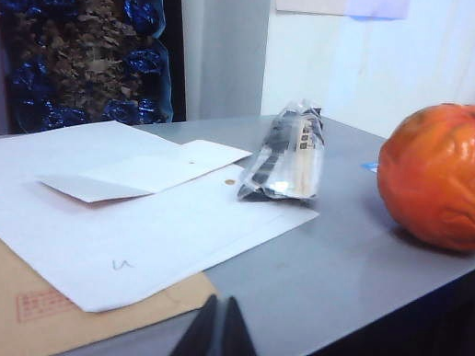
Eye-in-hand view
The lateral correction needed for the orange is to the right.
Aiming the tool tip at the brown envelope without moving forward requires 7.2cm to the left and 4.2cm down.
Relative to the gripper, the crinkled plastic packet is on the right.
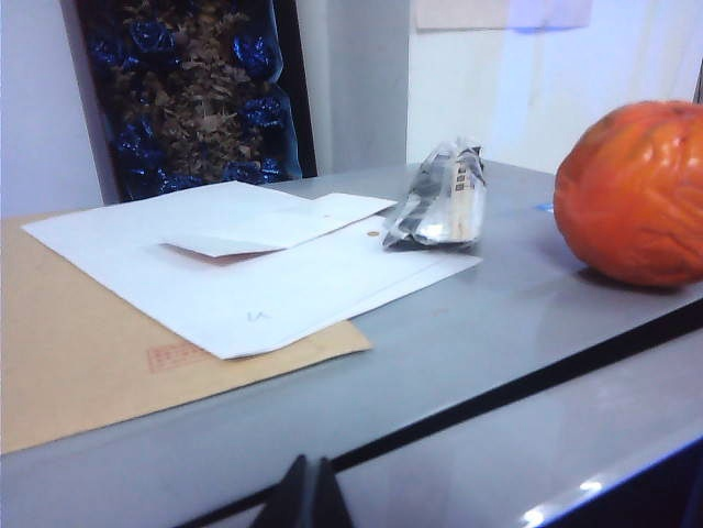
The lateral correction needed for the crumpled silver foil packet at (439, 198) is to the right.
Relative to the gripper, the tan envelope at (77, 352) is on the left.
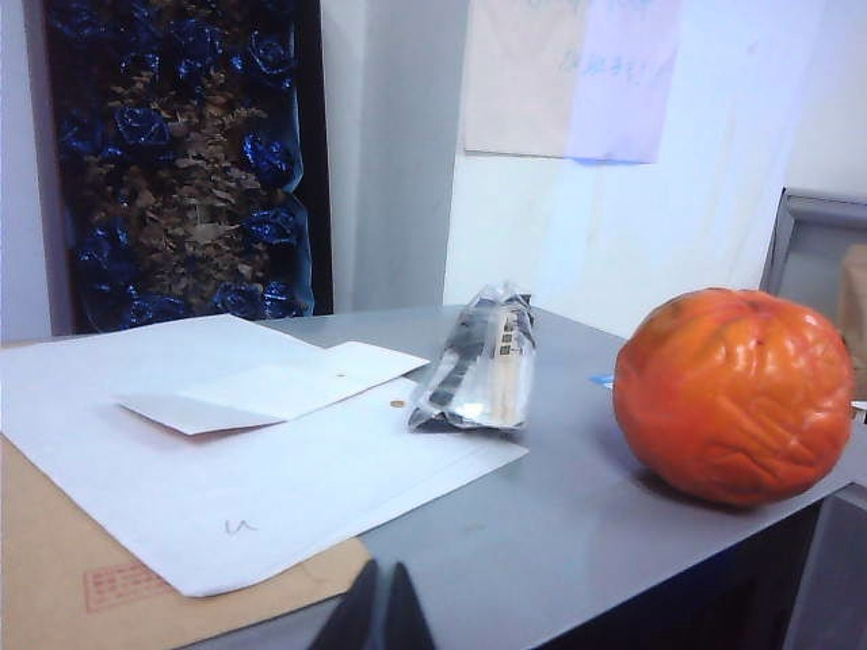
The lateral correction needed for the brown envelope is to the left.
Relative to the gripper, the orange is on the right.
